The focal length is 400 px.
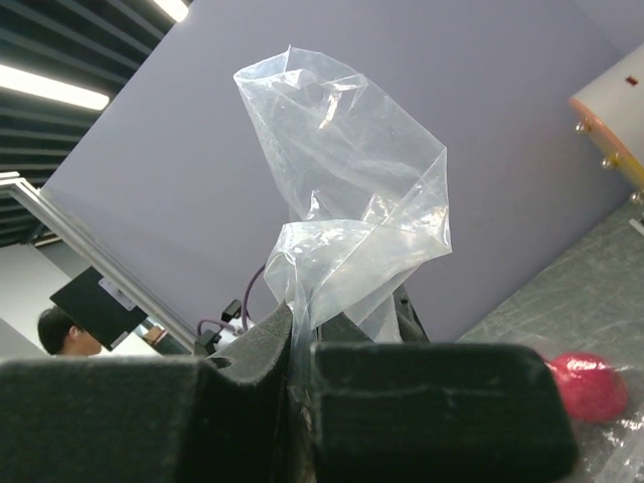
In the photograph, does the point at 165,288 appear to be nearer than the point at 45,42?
Yes

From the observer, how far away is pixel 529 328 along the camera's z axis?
69.1cm

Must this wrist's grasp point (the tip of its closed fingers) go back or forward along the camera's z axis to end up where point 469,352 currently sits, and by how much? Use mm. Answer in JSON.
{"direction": "back", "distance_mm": 115}

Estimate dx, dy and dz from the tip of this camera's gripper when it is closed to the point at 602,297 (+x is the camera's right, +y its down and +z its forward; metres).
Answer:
(0.433, 0.076, 0.468)

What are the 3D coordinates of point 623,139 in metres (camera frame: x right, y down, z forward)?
(0.386, -0.130, 0.514)

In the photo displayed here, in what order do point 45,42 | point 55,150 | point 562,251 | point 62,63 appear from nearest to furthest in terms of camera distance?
point 562,251
point 45,42
point 62,63
point 55,150

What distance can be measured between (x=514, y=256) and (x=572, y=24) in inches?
17.51

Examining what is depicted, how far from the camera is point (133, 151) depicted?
825 millimetres

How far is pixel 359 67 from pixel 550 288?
0.551 meters

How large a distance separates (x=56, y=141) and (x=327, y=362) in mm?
4436

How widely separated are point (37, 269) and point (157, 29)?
8.960 ft

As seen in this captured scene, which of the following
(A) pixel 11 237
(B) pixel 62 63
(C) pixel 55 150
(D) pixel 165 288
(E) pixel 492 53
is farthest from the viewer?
(A) pixel 11 237

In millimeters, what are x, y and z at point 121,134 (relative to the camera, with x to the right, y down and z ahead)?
(-435, -218, 820)

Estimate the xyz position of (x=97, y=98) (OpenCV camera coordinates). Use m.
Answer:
(-1.880, -1.136, 3.166)

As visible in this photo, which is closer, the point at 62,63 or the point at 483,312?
the point at 483,312

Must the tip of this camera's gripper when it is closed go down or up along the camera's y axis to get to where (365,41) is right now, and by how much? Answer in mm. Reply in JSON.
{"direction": "up", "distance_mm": 393}

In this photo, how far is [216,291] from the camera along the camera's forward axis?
2.856ft

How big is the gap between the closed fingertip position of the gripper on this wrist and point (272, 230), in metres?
0.688

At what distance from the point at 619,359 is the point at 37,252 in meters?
5.054

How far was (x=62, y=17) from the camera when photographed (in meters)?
2.583

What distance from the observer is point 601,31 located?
714 mm

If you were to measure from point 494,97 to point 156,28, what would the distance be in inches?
125.00

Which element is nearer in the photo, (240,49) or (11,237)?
(240,49)

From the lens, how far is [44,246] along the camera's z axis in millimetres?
4275

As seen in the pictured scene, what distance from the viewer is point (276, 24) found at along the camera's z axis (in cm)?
75.5

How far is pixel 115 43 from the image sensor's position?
3.041m

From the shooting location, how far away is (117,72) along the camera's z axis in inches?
126.83
